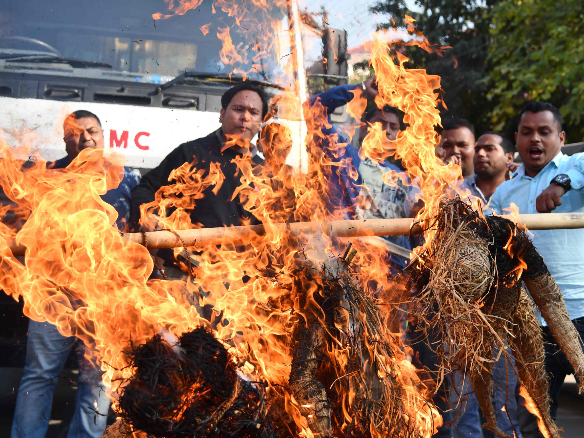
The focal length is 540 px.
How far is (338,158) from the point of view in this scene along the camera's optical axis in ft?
12.2

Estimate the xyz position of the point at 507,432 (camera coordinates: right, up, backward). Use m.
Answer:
(1.43, -1.42, -3.55)

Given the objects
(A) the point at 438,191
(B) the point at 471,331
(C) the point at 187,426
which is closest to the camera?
(C) the point at 187,426

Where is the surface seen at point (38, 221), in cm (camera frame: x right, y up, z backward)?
(-132, -2, -282)

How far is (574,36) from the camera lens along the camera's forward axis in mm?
10206

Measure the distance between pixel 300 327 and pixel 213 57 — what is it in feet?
8.05

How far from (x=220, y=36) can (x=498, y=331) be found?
2.90 meters

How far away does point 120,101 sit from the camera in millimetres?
3805

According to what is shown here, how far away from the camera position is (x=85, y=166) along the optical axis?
344cm

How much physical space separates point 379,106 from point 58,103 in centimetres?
221

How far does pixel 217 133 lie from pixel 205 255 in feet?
3.49

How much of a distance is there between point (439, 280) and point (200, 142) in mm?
1946

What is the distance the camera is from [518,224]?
294cm

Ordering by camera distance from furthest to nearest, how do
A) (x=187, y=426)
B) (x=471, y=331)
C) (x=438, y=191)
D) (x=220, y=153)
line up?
(x=220, y=153) > (x=438, y=191) > (x=471, y=331) > (x=187, y=426)

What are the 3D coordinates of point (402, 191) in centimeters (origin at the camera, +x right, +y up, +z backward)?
(82, 20, -395)

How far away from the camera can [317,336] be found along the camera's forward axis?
8.04 ft

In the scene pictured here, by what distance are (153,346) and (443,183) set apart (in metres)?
1.84

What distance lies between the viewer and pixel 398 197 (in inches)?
157

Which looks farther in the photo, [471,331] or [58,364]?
[58,364]

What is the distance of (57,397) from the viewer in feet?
12.1

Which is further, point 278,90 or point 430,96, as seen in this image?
point 278,90

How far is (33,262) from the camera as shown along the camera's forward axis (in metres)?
2.81
